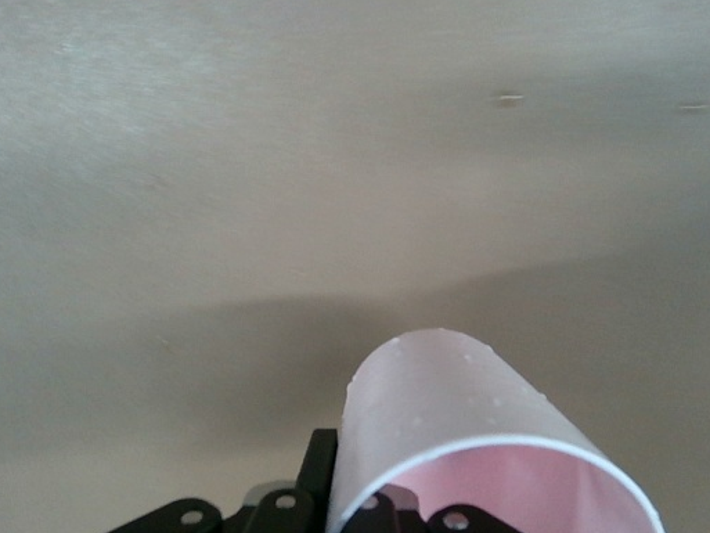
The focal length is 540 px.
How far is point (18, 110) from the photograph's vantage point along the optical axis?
22.4 centimetres

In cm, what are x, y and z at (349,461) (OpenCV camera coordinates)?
(-0.1, 4.8, 13.1)

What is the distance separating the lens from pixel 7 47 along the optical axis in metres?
0.217

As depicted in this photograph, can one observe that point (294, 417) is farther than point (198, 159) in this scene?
Yes

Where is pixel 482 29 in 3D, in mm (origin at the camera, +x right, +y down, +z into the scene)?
(51, -94, 213)

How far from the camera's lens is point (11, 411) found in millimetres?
268

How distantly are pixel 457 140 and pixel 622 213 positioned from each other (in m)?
0.082

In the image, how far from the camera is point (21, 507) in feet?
0.938

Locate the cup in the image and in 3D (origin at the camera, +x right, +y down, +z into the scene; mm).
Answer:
[482,472], at (44, 71, 182)

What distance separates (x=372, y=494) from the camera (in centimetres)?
12.3

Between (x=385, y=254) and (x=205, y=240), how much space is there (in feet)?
0.263

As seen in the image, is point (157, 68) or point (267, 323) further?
point (267, 323)

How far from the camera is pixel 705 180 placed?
230 mm

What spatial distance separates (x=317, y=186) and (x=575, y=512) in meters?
0.156

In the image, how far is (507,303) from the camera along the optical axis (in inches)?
9.79

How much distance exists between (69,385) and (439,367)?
0.198 metres

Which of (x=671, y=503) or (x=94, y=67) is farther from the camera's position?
(x=671, y=503)

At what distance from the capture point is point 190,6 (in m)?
0.212
